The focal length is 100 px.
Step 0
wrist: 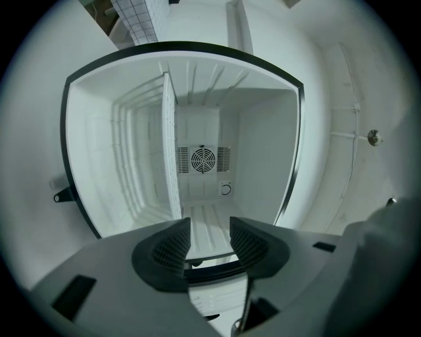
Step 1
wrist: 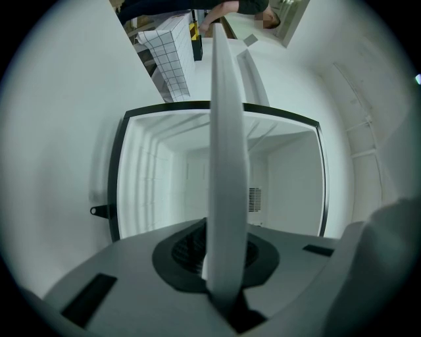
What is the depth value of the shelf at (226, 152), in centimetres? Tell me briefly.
Close to 7.2 centimetres.
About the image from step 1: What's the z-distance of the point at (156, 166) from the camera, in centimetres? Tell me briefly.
I'd say 26.2 centimetres.
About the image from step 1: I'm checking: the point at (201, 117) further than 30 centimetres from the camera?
no
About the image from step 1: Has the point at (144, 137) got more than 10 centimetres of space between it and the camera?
yes
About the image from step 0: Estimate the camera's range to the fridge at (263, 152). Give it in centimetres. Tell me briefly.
Around 23.5 centimetres.
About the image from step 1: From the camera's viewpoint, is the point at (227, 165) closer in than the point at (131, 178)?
yes
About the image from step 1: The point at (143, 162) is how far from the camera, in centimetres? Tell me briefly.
That's 20.5 centimetres.
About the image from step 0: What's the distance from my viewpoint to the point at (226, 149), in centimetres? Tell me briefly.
The depth is 34.4 centimetres.
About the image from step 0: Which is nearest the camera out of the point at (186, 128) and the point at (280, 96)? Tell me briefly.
The point at (280, 96) is closer.
